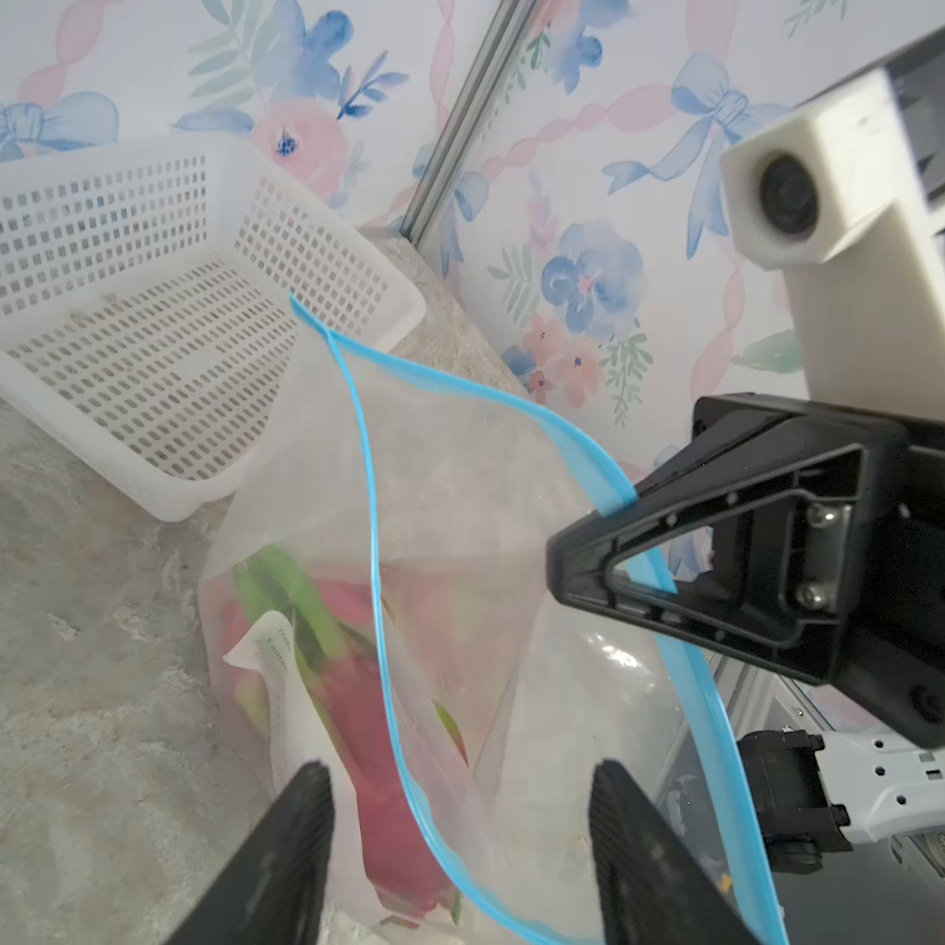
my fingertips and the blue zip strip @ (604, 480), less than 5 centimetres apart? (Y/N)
N

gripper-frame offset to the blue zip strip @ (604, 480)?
right 3.8 centimetres / up 2.3 centimetres / forward 6.6 centimetres

